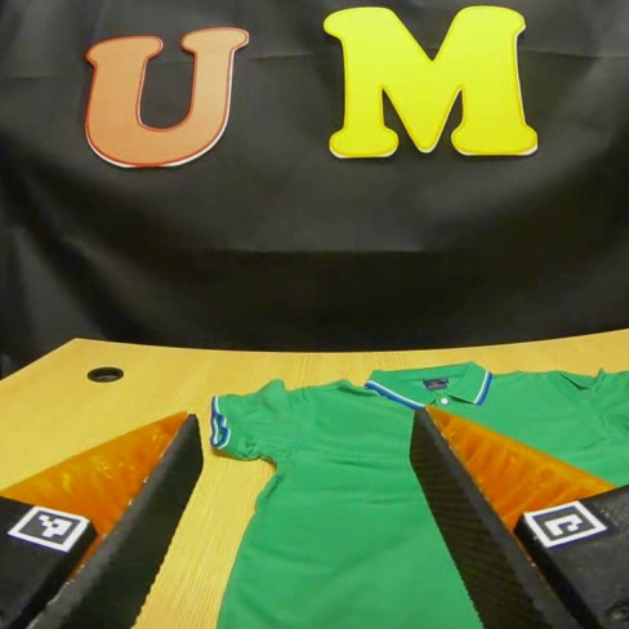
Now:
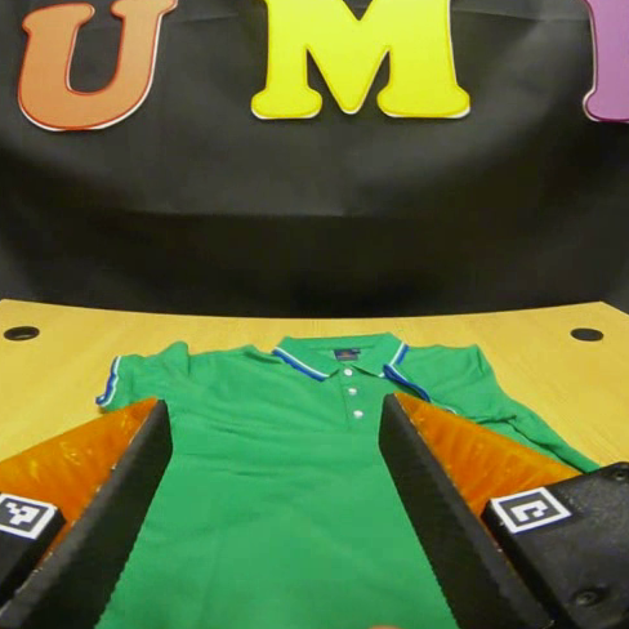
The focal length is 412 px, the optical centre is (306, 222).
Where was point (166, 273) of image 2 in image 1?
[245, 310]
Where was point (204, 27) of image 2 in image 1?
[277, 64]
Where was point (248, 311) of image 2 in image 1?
[328, 345]
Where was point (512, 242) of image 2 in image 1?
[577, 272]
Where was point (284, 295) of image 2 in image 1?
[364, 330]
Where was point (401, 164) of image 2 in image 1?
[474, 200]
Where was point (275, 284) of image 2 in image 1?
[355, 319]
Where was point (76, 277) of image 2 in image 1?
[147, 313]
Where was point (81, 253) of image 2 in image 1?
[154, 289]
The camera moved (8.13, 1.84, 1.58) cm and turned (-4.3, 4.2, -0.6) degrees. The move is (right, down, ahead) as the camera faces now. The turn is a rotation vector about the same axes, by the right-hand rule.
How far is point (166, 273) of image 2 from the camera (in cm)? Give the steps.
Match in image 1: (245, 310)
Lens distortion: too large to triangulate
Depth ≈ 66.5 cm
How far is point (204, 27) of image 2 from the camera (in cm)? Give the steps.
Match in image 1: (277, 64)
Lens distortion: too large to triangulate
Depth ≈ 60.1 cm
